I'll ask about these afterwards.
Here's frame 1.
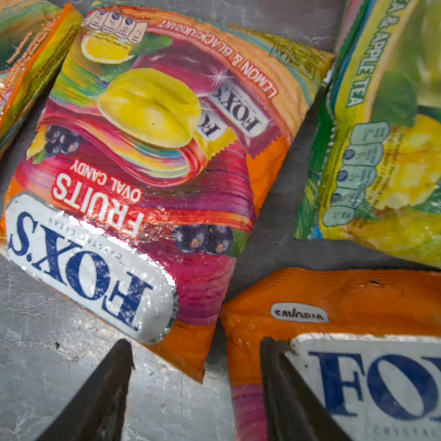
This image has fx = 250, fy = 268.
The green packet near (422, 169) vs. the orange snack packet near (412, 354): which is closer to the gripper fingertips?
orange snack packet

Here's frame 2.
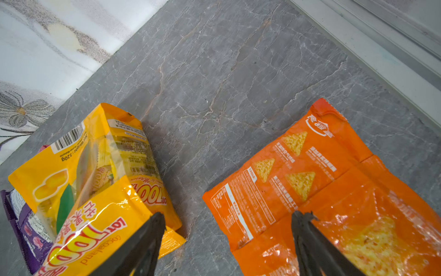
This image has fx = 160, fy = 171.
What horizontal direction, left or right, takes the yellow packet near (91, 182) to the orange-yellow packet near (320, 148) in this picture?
right

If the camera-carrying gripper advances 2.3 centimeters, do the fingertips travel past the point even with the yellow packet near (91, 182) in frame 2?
no

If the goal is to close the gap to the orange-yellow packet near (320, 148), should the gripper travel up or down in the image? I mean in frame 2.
up

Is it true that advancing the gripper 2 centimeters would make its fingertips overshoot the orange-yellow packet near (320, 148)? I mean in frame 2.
no

